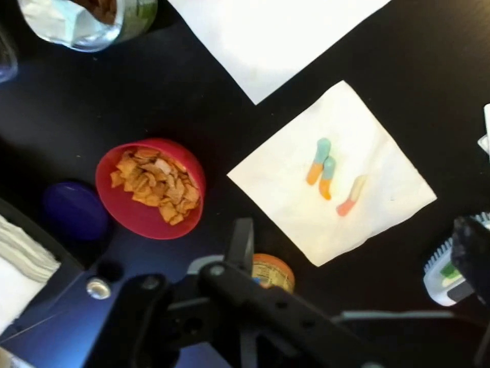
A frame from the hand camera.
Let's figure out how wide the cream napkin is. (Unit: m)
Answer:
0.171
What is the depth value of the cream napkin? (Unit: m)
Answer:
0.437
